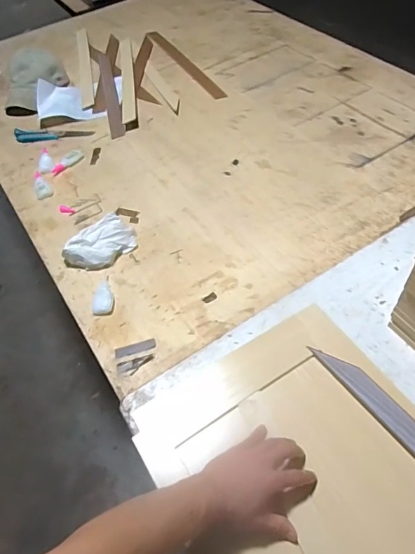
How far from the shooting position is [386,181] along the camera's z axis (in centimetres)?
101.1

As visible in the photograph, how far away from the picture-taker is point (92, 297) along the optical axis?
34.14 inches

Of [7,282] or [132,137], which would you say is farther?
[7,282]

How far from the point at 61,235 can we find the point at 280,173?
573 mm

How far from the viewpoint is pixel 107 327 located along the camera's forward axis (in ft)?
2.705

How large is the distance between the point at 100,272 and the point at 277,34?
1.141 m

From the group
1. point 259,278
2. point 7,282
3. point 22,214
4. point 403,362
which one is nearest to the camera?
point 403,362

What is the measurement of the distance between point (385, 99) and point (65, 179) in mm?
911

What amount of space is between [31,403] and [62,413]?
181 millimetres

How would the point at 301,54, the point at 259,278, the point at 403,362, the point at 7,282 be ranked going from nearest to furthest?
the point at 403,362
the point at 259,278
the point at 301,54
the point at 7,282

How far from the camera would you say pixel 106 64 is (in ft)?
4.847

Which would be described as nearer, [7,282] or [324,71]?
[324,71]

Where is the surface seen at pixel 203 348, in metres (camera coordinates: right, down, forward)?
(-0.007, 0.133, 0.776)

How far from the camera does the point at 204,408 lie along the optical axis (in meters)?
0.689

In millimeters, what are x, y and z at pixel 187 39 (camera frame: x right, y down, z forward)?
(-75, -891, 1558)

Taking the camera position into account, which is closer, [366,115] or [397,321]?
[397,321]

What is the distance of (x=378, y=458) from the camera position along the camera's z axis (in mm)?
596

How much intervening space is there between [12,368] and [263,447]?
63.77 inches

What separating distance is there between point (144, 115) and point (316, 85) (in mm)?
532

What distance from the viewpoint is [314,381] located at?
0.684m

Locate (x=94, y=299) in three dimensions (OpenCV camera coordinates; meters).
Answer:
(-0.236, 0.046, 0.864)

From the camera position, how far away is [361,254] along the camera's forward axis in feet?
2.883

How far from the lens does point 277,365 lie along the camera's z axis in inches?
28.14
